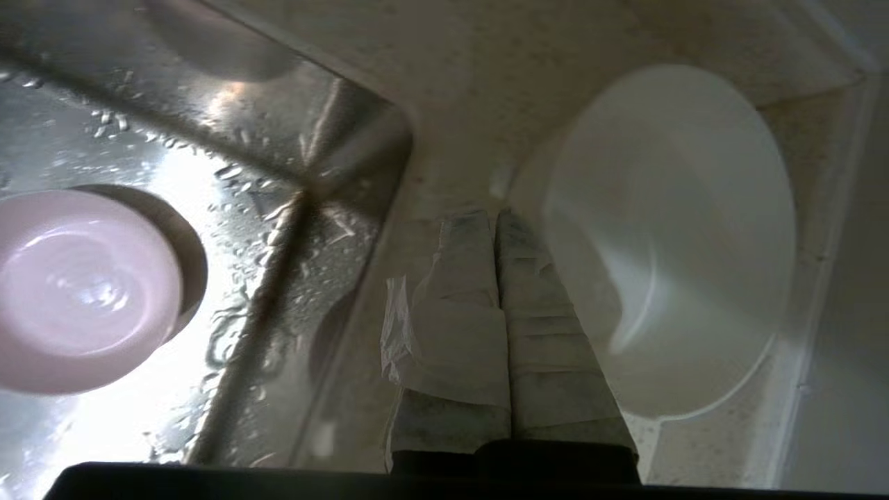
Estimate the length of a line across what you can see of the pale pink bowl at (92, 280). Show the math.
Real size ≈ 13.2 cm
Opposite edges: (92, 193), (92, 389)
Apparent size = 389 − 193 = 196 px
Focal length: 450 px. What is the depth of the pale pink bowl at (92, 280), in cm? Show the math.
Depth = focal length × real size ÷ apparent size = 450 × 13.2 ÷ 196 = 30.3 cm
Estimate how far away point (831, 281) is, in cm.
20.8
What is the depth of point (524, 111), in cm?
19.2
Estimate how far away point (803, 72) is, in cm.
21.8
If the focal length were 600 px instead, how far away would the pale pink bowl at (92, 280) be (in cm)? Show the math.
Depth = focal length × real size ÷ apparent size = 600 × 13.2 ÷ 196 = 40.4 cm
